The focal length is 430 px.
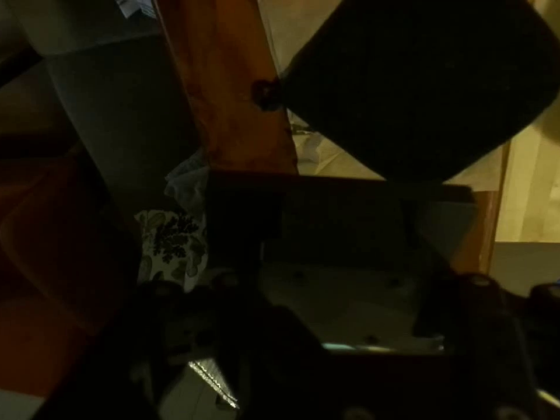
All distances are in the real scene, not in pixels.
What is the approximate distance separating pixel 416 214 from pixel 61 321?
6.187ft

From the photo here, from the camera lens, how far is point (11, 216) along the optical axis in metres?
1.379

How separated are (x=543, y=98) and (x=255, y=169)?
0.765 ft

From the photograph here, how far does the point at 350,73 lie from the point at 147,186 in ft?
3.936

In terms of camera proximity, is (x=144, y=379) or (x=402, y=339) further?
(x=402, y=339)

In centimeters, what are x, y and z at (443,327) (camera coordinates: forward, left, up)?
(13.7, -5.0, -3.6)

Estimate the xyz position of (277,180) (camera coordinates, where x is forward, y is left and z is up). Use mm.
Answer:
(156, 1, 11)

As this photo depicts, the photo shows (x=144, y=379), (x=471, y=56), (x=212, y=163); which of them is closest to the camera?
(x=144, y=379)

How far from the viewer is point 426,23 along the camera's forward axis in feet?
0.951

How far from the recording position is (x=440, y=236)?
0.161 m

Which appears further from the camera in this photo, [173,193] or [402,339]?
[173,193]

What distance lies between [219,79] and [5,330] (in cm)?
194.4

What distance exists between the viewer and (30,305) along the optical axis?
179.9 cm

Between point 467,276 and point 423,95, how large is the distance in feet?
0.728

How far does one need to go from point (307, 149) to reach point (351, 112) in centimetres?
6.0

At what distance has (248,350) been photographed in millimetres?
95

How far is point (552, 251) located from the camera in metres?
0.621

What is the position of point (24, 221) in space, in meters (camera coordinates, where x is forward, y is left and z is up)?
(1.393, 0.869, -0.039)

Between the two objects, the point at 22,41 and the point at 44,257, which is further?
the point at 22,41

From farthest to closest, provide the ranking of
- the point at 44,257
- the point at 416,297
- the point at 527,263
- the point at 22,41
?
the point at 22,41
the point at 44,257
the point at 527,263
the point at 416,297

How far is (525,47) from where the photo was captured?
0.292 metres

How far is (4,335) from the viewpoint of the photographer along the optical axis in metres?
1.781

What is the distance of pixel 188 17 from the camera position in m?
0.329
